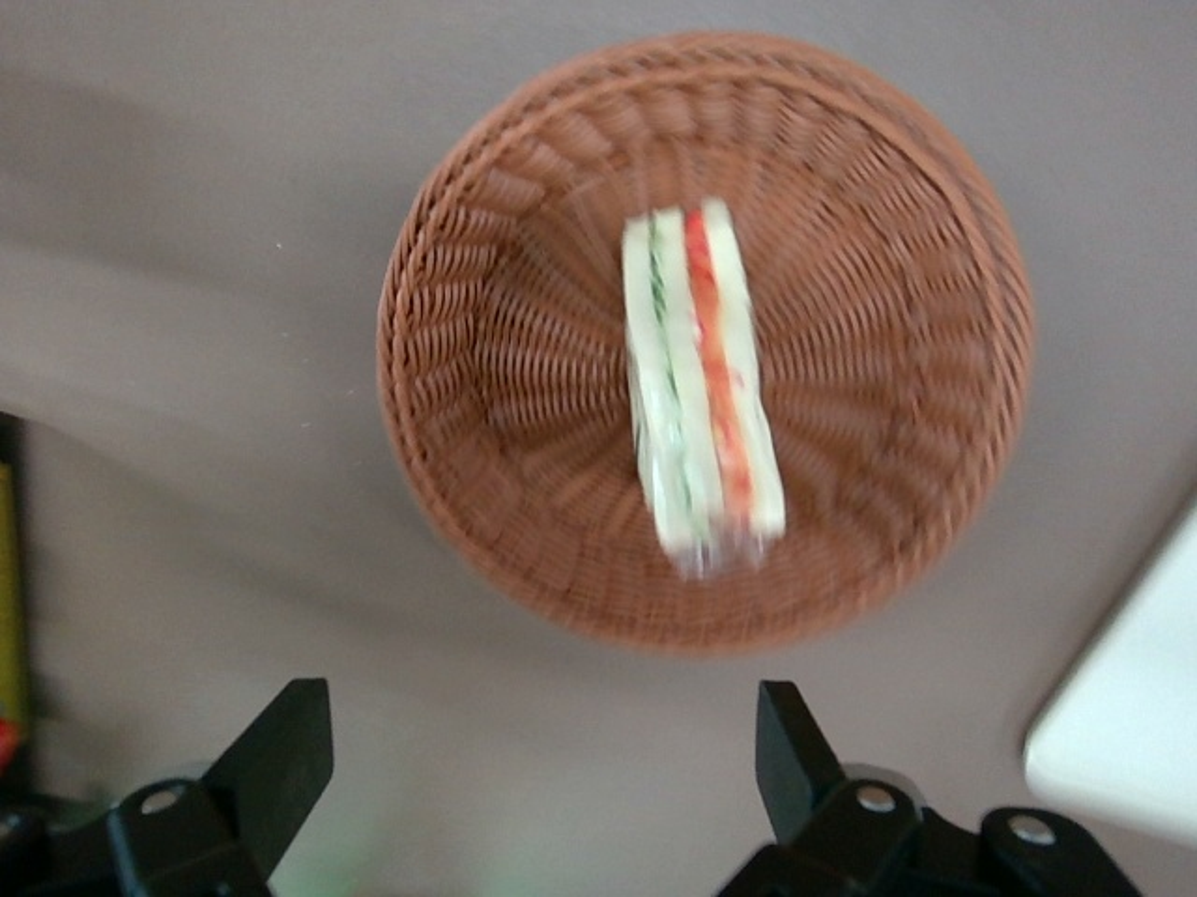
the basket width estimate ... 11.3 inches
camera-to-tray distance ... 17.5 inches
